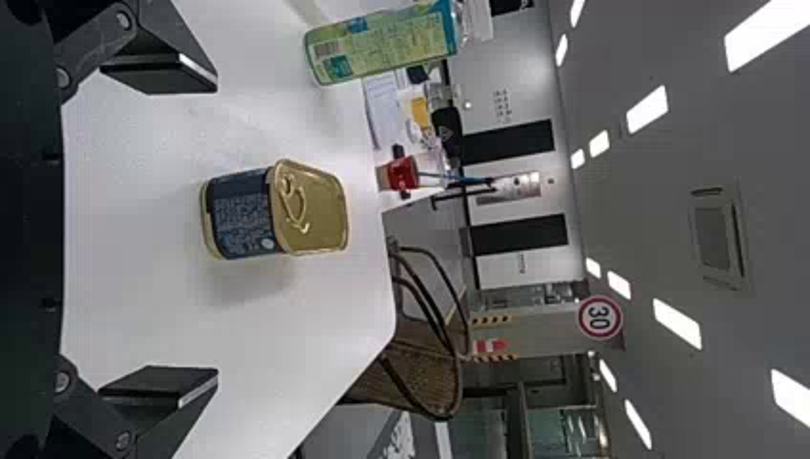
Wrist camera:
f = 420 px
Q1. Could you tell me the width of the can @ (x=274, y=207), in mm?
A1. 46 mm

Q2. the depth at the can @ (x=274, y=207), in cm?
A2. 22.5 cm

